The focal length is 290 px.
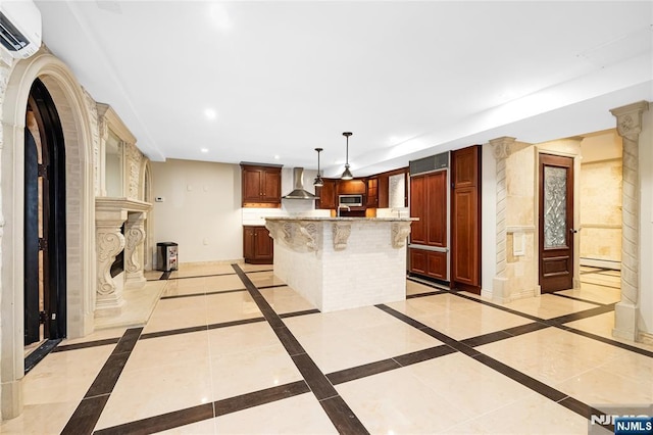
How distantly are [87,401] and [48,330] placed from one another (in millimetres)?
1527

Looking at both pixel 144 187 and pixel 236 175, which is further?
pixel 236 175

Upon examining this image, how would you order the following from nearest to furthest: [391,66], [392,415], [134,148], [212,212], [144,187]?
[392,415], [391,66], [134,148], [144,187], [212,212]

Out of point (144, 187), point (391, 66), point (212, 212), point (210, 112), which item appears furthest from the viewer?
point (212, 212)

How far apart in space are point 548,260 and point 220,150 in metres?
6.55

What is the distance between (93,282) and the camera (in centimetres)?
318

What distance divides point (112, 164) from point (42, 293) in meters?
2.55

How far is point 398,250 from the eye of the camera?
4.37 m

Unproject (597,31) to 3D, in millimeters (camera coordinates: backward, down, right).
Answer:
(-2238, -1449, 2108)

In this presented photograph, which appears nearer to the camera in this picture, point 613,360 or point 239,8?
point 239,8

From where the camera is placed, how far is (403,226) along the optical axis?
4.20 meters

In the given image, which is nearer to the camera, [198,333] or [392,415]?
[392,415]

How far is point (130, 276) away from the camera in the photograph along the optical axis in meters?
4.97

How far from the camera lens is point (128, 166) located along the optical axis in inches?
193

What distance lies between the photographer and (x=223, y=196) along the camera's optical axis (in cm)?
756

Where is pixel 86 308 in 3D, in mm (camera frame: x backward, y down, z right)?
(-3041, 965, -2540)

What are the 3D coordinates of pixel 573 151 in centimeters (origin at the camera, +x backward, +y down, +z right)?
(-517, -118, 445)

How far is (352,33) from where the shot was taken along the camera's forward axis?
2289 mm

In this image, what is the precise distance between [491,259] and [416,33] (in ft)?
11.9

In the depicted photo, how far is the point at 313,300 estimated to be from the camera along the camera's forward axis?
162 inches

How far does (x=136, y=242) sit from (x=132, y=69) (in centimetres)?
288

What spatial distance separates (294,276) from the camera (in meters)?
4.91

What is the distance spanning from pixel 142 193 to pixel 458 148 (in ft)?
20.3
